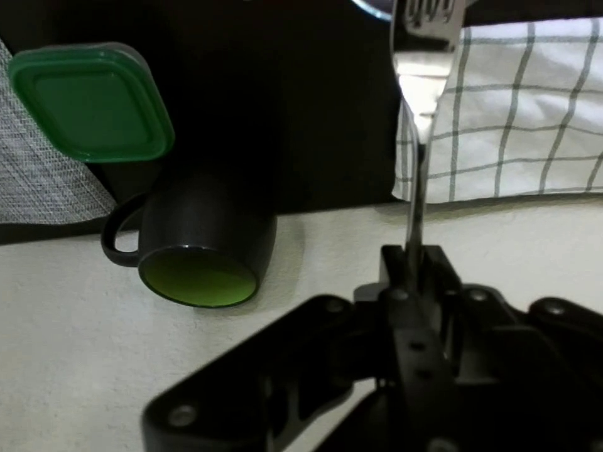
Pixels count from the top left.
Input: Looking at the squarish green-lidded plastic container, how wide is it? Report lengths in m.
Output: 0.090
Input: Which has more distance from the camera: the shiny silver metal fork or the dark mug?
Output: dark mug
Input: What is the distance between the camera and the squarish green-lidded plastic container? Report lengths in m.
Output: 0.307
